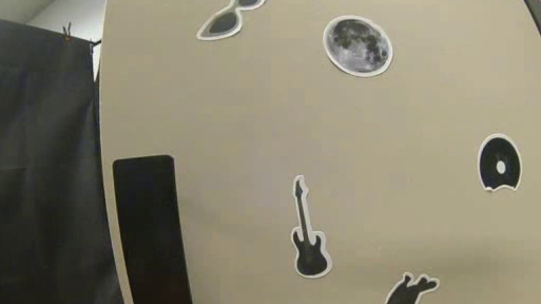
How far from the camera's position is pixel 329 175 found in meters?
0.175

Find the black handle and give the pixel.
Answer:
[154,260]

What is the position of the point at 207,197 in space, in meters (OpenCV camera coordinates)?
(-0.033, 0.027, 0.175)

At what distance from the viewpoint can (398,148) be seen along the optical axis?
6.94 inches

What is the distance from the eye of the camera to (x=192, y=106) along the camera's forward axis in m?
0.183

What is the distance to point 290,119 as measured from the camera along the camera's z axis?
180 mm

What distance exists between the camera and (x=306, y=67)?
7.27 inches

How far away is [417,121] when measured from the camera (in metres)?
0.178

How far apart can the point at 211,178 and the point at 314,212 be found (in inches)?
2.28

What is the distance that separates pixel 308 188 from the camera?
0.573 feet

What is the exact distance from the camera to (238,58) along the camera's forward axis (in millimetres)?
187

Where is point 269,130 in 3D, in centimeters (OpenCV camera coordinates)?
(0.0, -1.3, 18.0)
